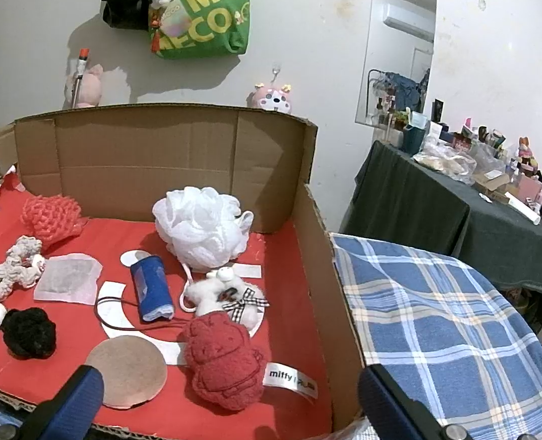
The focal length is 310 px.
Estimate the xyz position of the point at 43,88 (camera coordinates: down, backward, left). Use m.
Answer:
(-0.648, -1.010, 0.956)

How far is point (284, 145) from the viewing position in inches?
12.36

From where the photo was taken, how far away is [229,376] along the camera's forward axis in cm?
14.5

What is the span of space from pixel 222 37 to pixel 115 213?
83.6 centimetres

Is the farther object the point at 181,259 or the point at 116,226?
the point at 116,226

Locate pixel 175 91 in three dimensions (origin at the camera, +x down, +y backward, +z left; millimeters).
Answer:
(-513, -1095, 347)

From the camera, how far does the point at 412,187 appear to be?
0.873m

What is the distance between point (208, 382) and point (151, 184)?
243 millimetres

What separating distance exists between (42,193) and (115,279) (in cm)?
19.1

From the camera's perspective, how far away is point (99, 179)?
1.039 ft

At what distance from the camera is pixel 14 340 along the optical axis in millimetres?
134

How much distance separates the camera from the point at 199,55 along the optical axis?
96.9 centimetres

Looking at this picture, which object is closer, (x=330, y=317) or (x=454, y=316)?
(x=330, y=317)

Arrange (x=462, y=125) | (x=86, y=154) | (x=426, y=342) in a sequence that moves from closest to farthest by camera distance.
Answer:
(x=426, y=342) → (x=86, y=154) → (x=462, y=125)

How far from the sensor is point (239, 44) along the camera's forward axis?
949 millimetres

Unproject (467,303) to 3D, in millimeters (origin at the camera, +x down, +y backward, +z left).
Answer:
(81, -294, -229)

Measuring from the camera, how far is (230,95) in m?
1.118

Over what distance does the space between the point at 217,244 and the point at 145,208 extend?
0.137m

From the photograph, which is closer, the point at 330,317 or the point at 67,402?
the point at 67,402

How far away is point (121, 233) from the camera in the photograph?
0.311 m

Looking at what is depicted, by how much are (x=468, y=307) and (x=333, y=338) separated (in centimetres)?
23.4

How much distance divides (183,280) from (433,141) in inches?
38.33

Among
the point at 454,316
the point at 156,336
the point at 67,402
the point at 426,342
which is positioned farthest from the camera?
the point at 454,316
